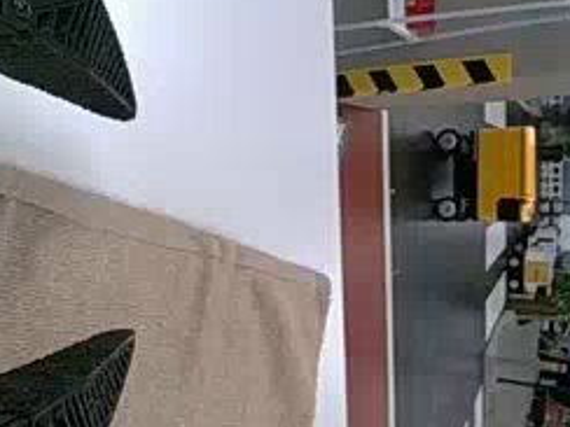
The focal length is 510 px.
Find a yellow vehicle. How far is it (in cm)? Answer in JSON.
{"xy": [491, 197], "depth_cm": 382.9}
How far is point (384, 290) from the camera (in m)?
3.076
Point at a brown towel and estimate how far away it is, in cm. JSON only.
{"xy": [68, 267], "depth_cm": 24.6}
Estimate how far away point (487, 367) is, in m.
6.408
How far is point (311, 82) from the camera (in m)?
0.468
